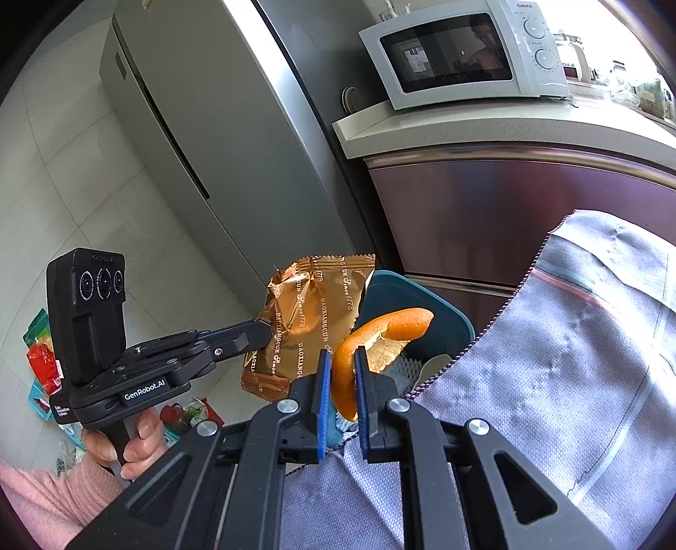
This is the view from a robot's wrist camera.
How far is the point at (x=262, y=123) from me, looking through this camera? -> Approx. 0.410 m.
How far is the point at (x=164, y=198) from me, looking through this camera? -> Approx. 0.933 m.
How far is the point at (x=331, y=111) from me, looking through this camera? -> Approx. 0.452 m.
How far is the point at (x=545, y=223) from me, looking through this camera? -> Approx. 0.340 m.
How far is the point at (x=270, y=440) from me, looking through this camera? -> Approx. 0.062 m.
